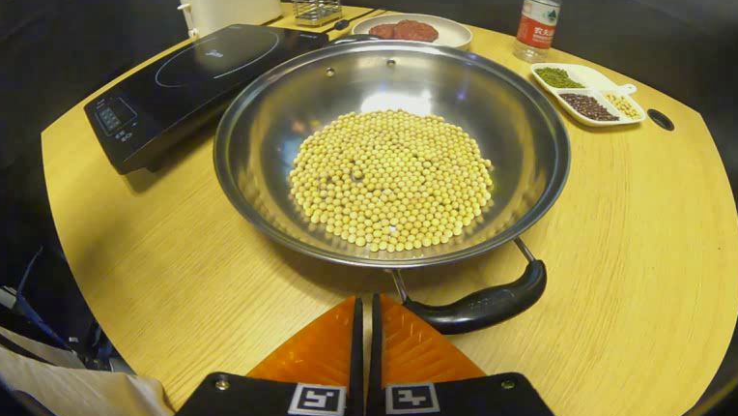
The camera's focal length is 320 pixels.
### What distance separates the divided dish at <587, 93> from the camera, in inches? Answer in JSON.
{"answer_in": 13.5}

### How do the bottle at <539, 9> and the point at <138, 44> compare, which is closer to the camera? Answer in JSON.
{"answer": "bottle at <539, 9>"}

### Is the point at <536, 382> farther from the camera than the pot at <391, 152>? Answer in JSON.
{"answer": false}

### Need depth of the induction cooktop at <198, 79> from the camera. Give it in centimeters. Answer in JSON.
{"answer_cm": 31.3}

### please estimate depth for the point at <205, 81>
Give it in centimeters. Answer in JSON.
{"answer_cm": 30.9}

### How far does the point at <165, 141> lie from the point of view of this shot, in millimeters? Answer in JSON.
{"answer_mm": 263}

